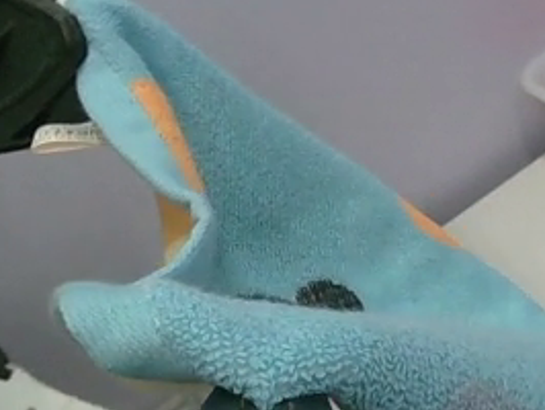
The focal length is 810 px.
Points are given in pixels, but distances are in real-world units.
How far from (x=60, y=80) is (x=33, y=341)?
0.635m

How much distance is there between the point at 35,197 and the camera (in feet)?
2.553

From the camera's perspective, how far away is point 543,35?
88.8cm

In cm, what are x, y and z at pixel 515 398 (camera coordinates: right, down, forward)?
(4.3, 3.4, 14.0)

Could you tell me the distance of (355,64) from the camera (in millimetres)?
827

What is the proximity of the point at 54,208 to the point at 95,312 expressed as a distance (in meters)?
0.679

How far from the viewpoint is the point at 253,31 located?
2.551ft

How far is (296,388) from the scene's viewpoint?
0.386 feet

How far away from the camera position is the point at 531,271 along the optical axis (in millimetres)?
807

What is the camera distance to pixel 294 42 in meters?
0.796

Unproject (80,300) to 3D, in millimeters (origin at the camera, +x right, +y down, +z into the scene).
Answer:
(-32, 16, 138)

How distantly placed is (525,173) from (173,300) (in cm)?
83.9

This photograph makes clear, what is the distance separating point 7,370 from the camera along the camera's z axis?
0.613 metres

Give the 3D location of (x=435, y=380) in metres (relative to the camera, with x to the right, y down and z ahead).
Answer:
(0.027, 0.029, 0.131)

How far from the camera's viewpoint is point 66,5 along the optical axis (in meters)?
0.257

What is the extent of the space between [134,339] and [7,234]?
0.695m
